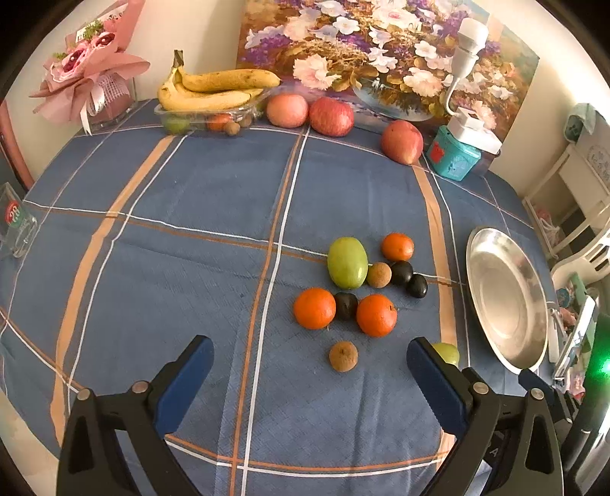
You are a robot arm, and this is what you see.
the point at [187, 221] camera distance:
0.24 m
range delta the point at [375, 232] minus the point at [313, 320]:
0.08 m
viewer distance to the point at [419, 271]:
0.26 m
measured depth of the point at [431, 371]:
0.08 m
